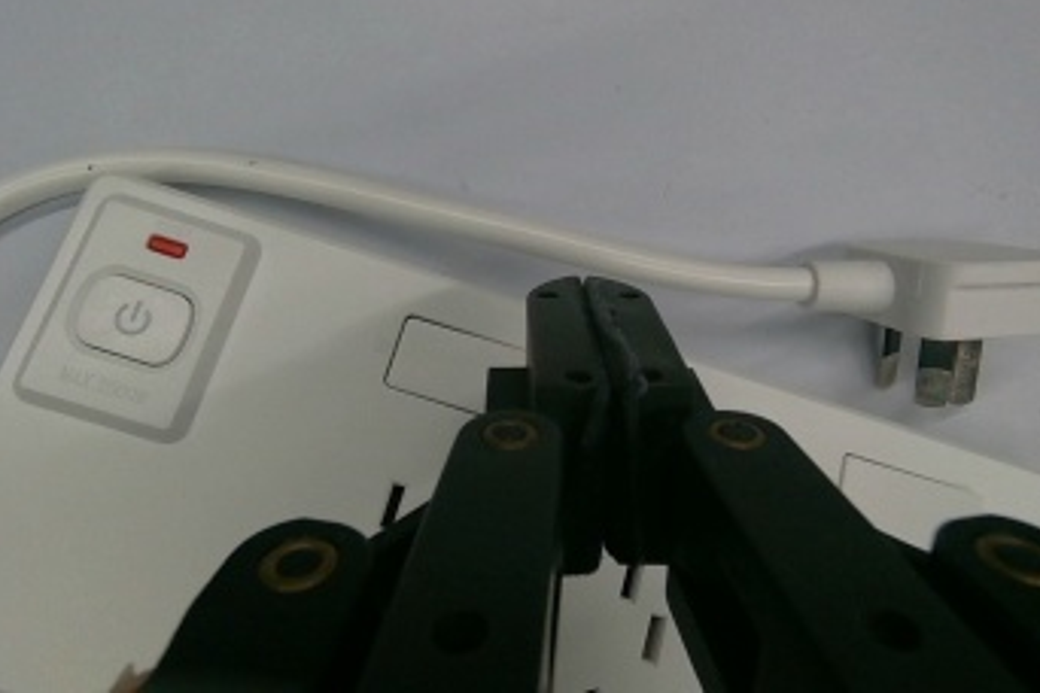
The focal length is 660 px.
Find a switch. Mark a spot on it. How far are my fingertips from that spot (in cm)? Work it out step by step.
Where the fingertips would meet: pixel (597, 340), depth ≈ 11.2 cm
Switch: pixel (132, 317), depth ≈ 11.3 cm
Forward = object depth - fingertip depth = 11.3 - 11.2 = 0.1 cm
Right of the fingertips ≈ -8.0 cm
Down from the fingertips ≈ -0.4 cm
Distance = √(forward² + right² + down²) = √(0.1² + (-8.0)² + (-0.4)²) = 8.0 cm
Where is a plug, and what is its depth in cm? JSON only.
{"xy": [980, 290], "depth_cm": 13.0}
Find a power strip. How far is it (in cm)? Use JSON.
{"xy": [235, 393], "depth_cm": 11.5}
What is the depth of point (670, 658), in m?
0.116
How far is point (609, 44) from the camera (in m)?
0.168
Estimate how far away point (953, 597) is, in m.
0.059
